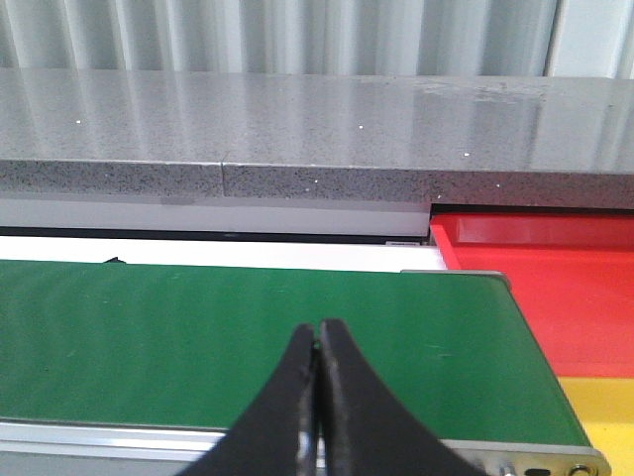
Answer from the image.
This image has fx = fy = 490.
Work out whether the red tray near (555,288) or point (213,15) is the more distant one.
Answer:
Point (213,15) is further.
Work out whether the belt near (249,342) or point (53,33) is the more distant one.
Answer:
Point (53,33) is further.
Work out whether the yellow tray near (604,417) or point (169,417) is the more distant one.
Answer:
The yellow tray near (604,417) is further.
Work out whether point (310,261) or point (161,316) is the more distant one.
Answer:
Point (310,261) is further.
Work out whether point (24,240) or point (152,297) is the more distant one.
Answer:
Point (24,240) is further.
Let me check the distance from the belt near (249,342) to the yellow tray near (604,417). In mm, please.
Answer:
Around 237 mm.
